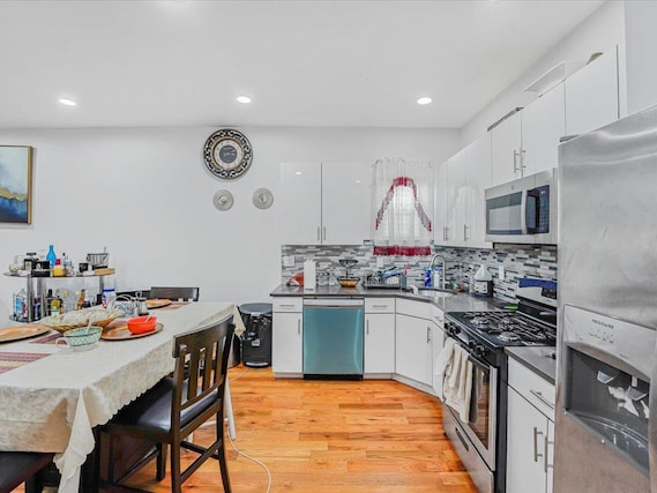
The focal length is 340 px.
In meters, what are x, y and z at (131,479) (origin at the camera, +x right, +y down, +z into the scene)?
(-1.17, 1.38, 2.05)

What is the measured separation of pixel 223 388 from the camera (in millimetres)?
1911

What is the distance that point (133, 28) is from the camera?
218 centimetres

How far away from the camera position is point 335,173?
3708 mm

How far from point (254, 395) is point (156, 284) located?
6.37ft

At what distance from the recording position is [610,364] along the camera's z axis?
2.70 ft

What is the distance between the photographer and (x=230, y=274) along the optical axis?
412 centimetres

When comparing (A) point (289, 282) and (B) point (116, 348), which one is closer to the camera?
(B) point (116, 348)

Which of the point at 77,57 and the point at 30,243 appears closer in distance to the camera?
the point at 77,57

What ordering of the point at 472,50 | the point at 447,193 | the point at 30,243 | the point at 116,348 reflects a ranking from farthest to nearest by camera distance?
the point at 30,243 → the point at 447,193 → the point at 472,50 → the point at 116,348

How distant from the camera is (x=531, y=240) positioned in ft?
6.30

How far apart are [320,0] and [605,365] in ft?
6.90

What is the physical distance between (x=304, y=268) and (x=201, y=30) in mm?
2312

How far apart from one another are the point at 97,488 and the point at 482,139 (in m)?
3.27

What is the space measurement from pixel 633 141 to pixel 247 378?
11.5 feet

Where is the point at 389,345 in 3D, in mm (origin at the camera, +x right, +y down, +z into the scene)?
(607, 984, 3391)

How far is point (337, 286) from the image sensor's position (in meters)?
3.85

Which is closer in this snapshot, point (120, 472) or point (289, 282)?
point (120, 472)

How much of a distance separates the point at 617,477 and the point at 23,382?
1920 mm

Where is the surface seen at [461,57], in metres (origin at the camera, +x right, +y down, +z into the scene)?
(0.96, -1.37, 2.48)

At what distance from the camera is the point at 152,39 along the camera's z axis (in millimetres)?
2306

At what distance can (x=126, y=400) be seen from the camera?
1512mm

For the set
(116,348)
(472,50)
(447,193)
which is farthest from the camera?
(447,193)
